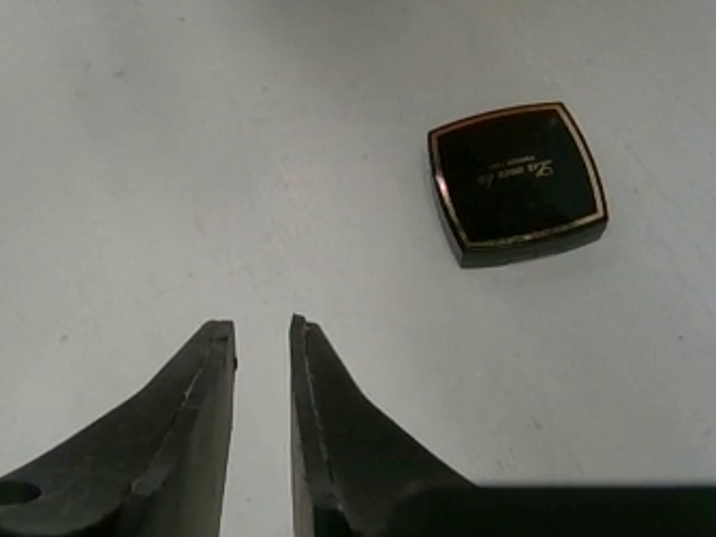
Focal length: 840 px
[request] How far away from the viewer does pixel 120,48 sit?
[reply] 17.0 inches
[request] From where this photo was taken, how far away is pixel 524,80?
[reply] 15.8 inches
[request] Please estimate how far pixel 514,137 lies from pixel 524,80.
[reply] 1.9 inches
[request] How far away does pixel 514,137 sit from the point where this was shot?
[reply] 14.4 inches
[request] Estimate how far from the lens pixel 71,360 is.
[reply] 14.1 inches
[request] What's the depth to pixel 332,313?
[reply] 14.2 inches
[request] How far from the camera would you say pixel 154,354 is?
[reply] 14.1 inches
